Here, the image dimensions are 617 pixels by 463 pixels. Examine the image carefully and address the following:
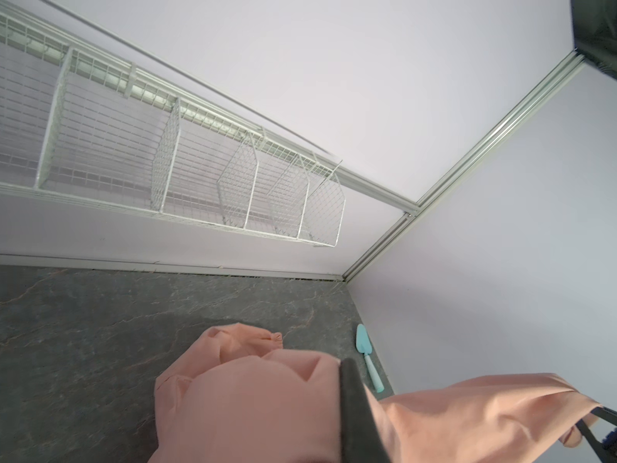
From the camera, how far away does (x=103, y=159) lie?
1.503 ft

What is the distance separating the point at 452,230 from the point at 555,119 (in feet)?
1.256

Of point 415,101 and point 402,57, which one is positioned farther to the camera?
point 415,101

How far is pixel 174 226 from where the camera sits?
1.981ft

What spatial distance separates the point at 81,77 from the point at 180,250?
0.378 m

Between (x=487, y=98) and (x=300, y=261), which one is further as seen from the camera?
(x=300, y=261)

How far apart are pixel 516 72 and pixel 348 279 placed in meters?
0.815

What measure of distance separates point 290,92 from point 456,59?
36.2cm

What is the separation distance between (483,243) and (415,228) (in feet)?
0.726

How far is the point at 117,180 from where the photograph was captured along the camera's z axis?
1.612ft

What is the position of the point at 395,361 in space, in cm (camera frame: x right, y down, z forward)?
(30.9, 42.6, 89.1)

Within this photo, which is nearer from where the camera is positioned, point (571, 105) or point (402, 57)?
point (402, 57)

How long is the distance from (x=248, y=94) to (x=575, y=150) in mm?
800

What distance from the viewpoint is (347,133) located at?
1.845 feet

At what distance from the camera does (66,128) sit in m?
0.407

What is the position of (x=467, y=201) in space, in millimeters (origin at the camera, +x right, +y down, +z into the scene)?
(508, -90, 782)

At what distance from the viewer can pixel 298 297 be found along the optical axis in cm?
83.2

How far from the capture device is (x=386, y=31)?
0.429 meters

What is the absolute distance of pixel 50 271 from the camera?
20.49 inches

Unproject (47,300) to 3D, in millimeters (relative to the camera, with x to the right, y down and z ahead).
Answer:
(-444, 110, 492)

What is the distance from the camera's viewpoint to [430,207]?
0.863 meters

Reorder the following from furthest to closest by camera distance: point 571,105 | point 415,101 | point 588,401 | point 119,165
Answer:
point 571,105, point 415,101, point 119,165, point 588,401

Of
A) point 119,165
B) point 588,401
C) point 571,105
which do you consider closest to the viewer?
point 588,401
